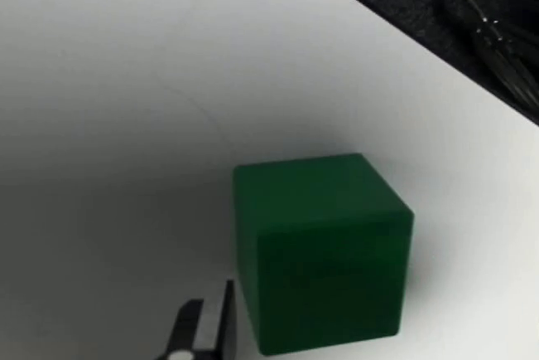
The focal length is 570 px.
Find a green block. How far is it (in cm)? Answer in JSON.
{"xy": [330, 262], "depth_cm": 17.7}
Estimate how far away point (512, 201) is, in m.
0.25
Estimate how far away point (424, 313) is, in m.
0.27
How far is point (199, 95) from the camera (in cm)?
19.5
